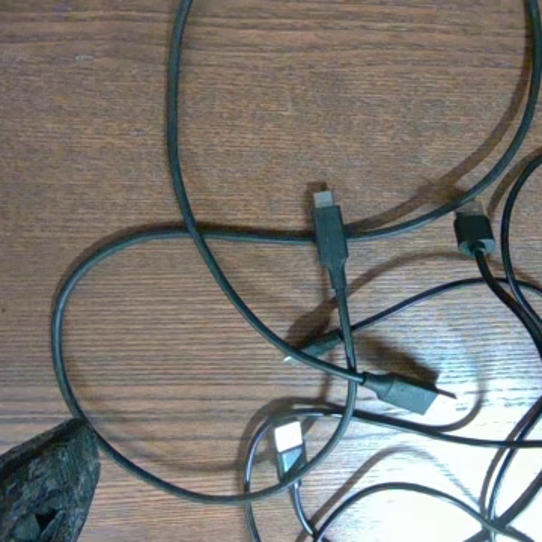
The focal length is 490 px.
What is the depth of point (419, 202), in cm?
21.7
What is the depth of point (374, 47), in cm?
20.1
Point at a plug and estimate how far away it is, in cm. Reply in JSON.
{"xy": [471, 223], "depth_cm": 20.6}
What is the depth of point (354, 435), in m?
0.238
